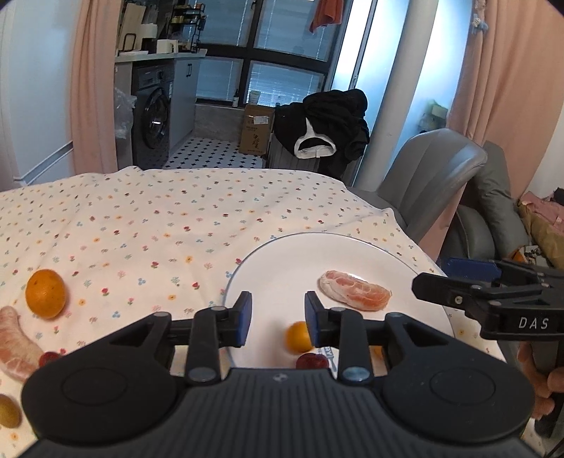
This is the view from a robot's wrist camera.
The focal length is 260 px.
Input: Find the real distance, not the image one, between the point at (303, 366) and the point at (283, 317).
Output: About 0.055 m.
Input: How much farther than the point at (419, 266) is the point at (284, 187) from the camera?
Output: About 0.101 m.
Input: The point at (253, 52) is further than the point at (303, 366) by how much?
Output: About 1.945 m.
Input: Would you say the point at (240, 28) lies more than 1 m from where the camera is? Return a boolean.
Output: True
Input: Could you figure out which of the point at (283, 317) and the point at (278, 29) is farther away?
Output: The point at (278, 29).
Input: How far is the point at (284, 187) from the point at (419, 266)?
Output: About 0.242 m.
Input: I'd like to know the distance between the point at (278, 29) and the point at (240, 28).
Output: About 0.377 m.
